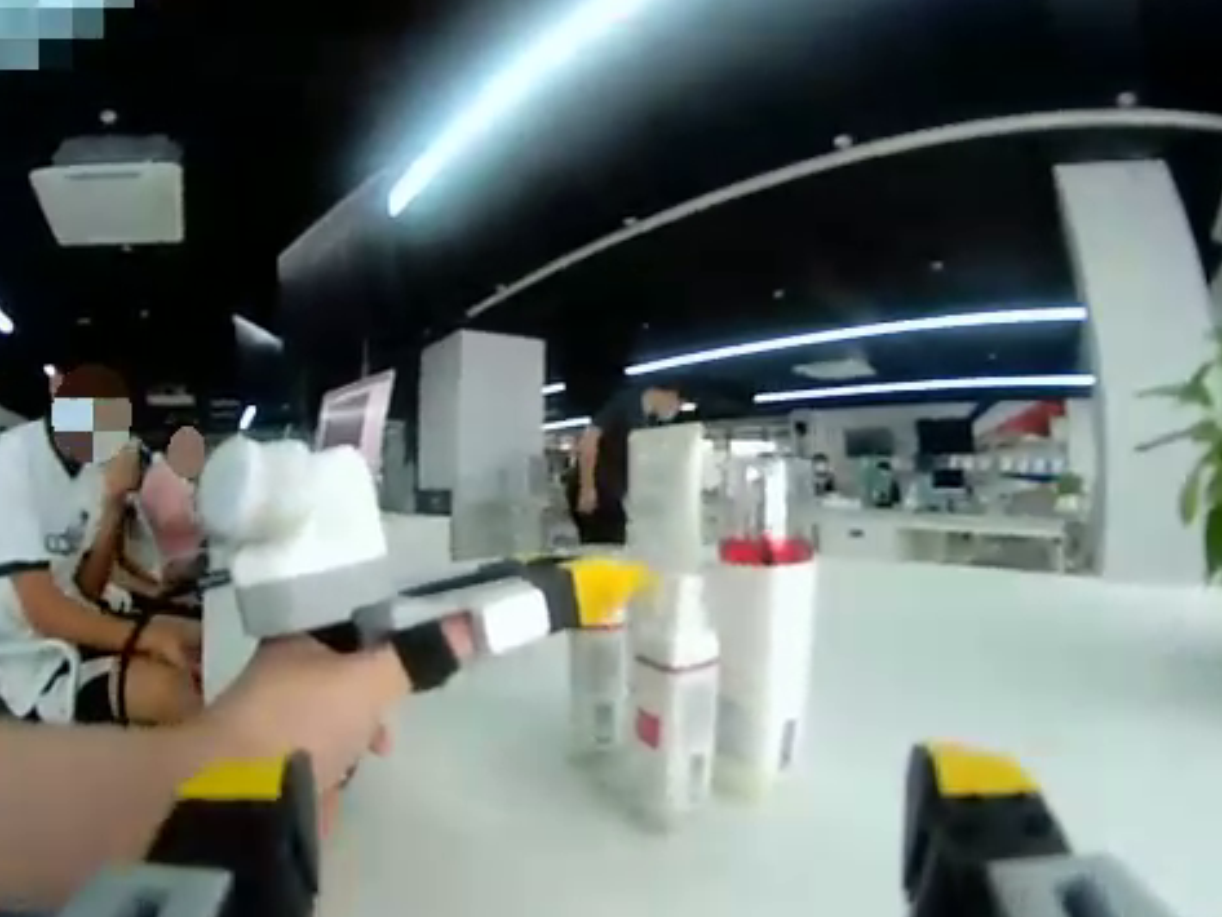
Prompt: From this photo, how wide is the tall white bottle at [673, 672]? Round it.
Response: 3 cm

